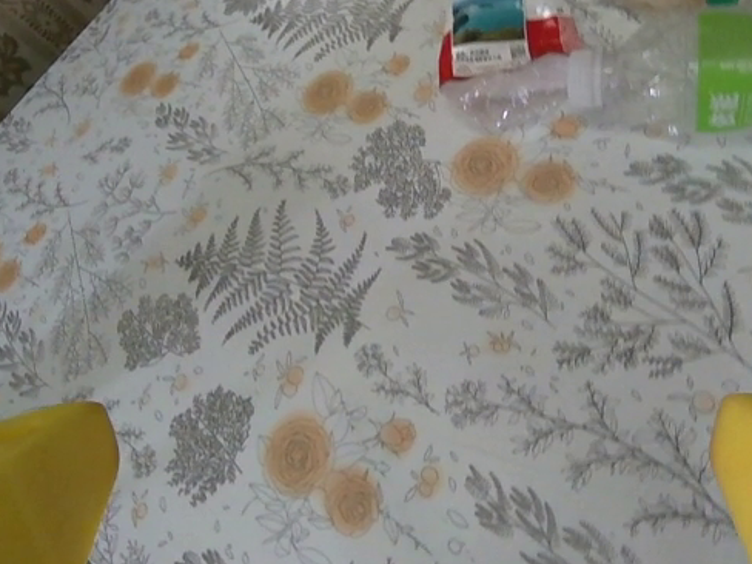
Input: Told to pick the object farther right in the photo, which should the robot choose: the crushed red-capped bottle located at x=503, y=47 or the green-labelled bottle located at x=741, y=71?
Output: The green-labelled bottle
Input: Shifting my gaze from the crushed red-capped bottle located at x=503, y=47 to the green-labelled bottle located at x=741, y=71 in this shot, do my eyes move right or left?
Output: Right
